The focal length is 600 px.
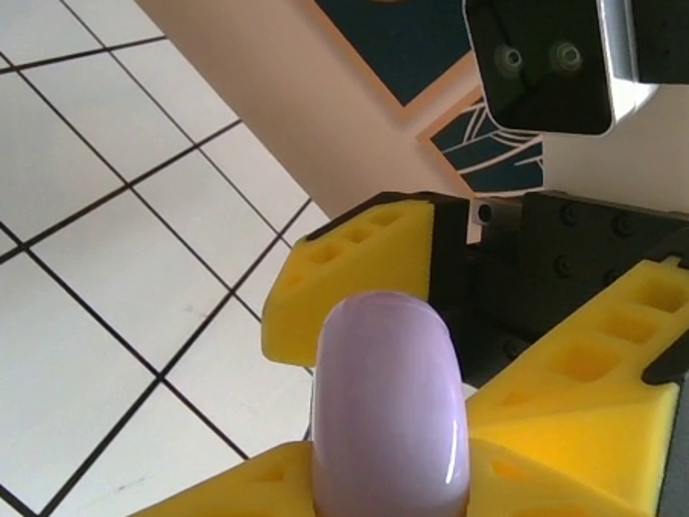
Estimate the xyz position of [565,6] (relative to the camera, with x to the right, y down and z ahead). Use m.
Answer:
(0.051, -0.058, 0.135)

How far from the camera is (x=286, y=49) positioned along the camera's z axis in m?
0.617

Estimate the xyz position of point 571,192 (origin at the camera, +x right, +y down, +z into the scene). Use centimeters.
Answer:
(6.7, -1.9, 17.3)

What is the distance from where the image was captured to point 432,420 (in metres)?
0.071

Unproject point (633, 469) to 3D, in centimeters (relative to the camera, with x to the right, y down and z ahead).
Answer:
(4.8, 3.5, 9.6)

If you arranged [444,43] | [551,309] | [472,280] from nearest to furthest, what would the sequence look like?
[551,309] → [472,280] → [444,43]

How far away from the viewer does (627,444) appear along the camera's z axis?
0.095 metres

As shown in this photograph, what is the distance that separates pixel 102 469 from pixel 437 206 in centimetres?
21.4

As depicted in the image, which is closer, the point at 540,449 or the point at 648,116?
the point at 540,449

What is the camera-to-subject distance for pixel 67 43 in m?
0.450

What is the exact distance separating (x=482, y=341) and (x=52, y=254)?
25.1 centimetres

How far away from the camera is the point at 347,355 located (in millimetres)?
76

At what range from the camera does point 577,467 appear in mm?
97

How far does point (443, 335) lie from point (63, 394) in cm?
26.5

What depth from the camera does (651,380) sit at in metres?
0.095

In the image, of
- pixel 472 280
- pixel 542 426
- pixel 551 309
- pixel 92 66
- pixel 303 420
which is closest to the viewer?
pixel 542 426

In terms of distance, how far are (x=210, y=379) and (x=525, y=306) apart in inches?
9.43

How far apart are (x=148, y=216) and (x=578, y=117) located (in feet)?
1.066

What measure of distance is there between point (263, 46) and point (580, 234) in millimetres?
526

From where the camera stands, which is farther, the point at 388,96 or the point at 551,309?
the point at 388,96

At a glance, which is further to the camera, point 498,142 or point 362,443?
point 498,142

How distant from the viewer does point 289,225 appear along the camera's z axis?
537 millimetres

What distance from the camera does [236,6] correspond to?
2.007 feet
